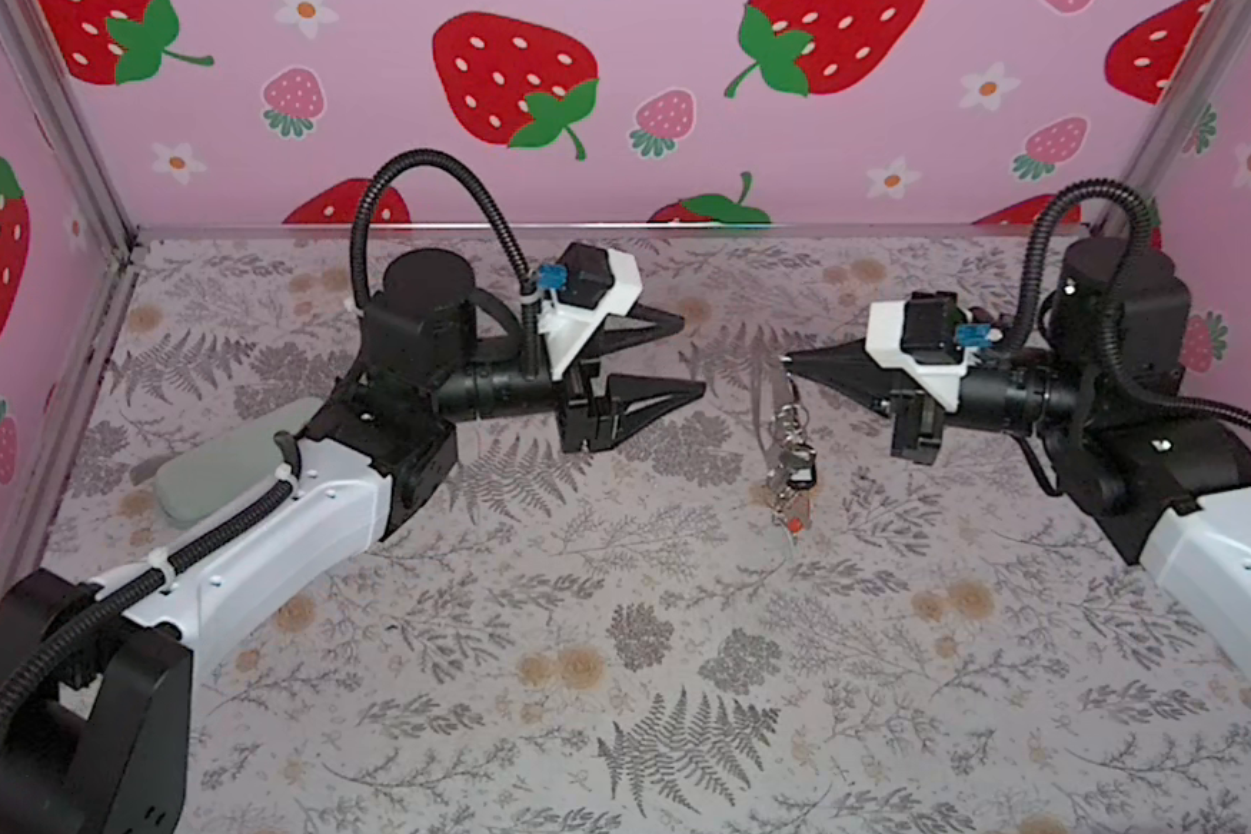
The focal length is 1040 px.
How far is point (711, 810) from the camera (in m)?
0.836
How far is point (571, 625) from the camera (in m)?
0.937
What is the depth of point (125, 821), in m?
0.455
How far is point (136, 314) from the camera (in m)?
1.168
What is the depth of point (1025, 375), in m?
0.630
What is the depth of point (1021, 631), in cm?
93.1
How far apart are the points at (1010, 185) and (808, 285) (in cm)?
28.1
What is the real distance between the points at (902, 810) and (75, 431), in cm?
86.9
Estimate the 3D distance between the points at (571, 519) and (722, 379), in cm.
23.5
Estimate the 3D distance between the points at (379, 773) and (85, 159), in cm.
74.1
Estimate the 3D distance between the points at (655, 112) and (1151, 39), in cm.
52.0
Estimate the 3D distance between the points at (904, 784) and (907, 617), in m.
0.146
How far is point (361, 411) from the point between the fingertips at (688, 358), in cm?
23.3
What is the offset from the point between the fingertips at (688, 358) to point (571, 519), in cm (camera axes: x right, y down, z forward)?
-8.1, 16.2, 26.1
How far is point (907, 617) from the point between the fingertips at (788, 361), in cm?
37.3
